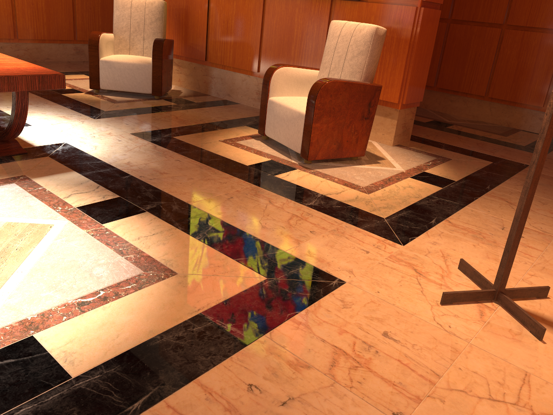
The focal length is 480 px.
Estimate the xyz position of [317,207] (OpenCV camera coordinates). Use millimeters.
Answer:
(225, 104, 2646)

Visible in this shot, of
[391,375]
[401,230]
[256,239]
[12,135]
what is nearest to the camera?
[391,375]

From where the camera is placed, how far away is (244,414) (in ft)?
4.12

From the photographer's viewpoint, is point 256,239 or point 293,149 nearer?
point 256,239

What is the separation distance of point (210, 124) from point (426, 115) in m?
2.81

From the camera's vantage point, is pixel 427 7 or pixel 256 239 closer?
pixel 256 239

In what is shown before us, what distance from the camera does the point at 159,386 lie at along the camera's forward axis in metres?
1.32

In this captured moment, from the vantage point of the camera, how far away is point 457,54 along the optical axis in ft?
18.6

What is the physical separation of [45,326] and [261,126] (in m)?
2.57

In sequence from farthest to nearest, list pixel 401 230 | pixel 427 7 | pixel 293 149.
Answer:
1. pixel 427 7
2. pixel 293 149
3. pixel 401 230

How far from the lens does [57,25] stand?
652cm

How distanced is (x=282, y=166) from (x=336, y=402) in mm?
2077

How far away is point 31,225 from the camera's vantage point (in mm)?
2115

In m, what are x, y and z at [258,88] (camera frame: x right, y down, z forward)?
(-0.19, -1.04, 4.97)

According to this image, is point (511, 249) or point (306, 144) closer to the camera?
point (511, 249)

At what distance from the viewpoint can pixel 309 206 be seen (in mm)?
2642

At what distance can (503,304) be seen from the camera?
73.4 inches

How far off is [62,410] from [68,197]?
1420 millimetres

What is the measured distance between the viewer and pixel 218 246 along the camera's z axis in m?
2.11

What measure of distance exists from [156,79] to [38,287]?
11.5ft

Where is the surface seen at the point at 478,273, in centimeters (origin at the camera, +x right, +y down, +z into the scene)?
(85, 36, 201)

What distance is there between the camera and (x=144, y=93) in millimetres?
5156

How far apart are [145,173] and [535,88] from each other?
4413 millimetres
